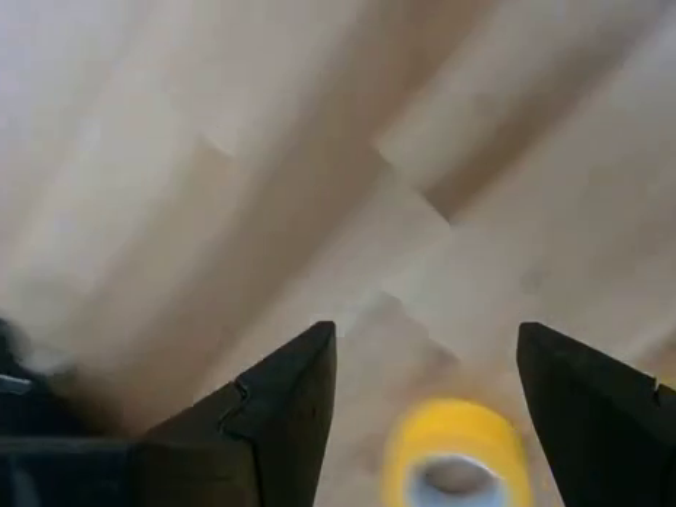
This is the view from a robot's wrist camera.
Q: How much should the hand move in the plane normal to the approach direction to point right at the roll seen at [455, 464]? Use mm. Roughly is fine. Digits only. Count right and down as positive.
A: (+20, +91)
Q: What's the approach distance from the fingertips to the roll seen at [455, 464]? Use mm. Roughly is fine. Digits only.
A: 61
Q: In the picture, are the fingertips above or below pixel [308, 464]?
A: above
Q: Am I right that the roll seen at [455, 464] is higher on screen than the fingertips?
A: no
